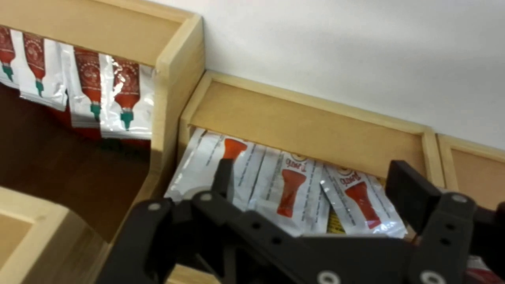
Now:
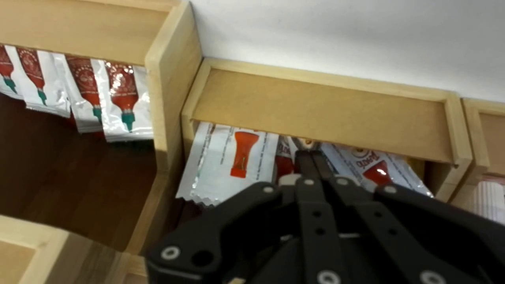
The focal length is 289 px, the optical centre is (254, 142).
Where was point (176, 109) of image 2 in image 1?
[176, 113]
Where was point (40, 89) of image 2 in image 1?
[39, 80]
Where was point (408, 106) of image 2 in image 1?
[390, 135]
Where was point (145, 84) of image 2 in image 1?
[149, 85]
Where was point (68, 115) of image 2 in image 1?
[63, 108]
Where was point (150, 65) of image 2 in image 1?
[161, 66]
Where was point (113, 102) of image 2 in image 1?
[115, 99]
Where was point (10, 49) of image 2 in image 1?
[16, 37]
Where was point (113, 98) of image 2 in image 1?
[115, 95]
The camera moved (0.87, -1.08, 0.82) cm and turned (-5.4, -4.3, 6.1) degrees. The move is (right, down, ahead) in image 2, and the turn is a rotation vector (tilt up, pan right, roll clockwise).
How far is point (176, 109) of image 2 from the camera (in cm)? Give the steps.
In image 1: (176, 113)
Lens distortion: small
Without the rotation = (176, 113) rotated by (5.4, 4.3, -6.1) degrees = (194, 93)
Shift in x = 194 - 176 = 18 px
Pixels from centre = 194 - 254 = -60 px
Depth = (focal length * move right - pixels from centre * move ahead) / shift = (289 * 0.87 - (-60) * 0.82) / 18 = (251.43 - (-49.2)) / 18 = 300.63 / 18 = 16.7 cm
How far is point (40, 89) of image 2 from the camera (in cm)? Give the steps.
In image 1: (39, 80)
Lens distortion: small
Without the rotation = (39, 80) rotated by (5.4, 4.3, -6.1) degrees = (61, 77)
Shift in x = 61 - 40 = 21 px
Pixels from centre = 61 - 254 = -193 px
Depth = (focal length * move right - pixels from centre * move ahead) / shift = (289 * 0.87 - (-193) * 0.82) / 21 = (251.43 - (-158.26)) / 21 = 409.69 / 21 = 19.5 cm
